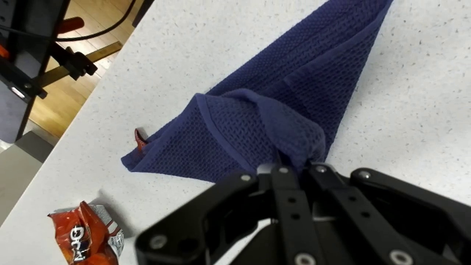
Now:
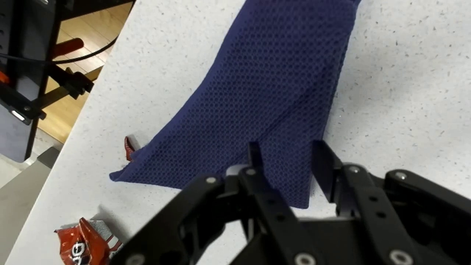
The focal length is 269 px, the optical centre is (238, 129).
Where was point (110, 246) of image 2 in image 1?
[110, 231]
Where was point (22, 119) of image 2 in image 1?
[22, 96]
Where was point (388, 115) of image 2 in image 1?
[402, 111]
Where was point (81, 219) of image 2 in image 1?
[82, 203]
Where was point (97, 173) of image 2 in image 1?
[102, 156]
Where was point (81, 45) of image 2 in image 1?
[81, 25]
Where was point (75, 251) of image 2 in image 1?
[74, 235]
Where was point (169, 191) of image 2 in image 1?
[175, 177]
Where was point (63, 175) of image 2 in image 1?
[64, 157]
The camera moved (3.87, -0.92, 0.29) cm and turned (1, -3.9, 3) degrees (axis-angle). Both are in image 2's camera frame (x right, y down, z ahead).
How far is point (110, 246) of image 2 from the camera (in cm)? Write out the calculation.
Match in image 1: (110, 231)
Lens distortion: small
Corrected for the turn = (110, 231) rotated by (-1, 3.9, -3) degrees = (136, 239)
Shift in x = 136 - 110 = 26 px
Pixels from centre = 136 - 238 = -102 px
Depth = (focal length · move right - pixels from centre · move ahead) / shift = (269 · 3.87 - (-102) · 0.29) / 26 = (1041.03 - (-29.58)) / 26 = 1070.61 / 26 = 41.2 cm
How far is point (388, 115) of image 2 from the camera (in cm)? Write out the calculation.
Match in image 1: (402, 111)
Lens distortion: small
Corrected for the turn = (402, 111) rotated by (-1, 3.9, -3) degrees = (427, 106)
Shift in x = 427 - 388 = 39 px
Pixels from centre = 427 - 238 = 189 px
Depth = (focal length · move right - pixels from centre · move ahead) / shift = (269 · 3.87 - 189 · 0.29) / 39 = (1041.03 - 54.81) / 39 = 986.22 / 39 = 25.3 cm
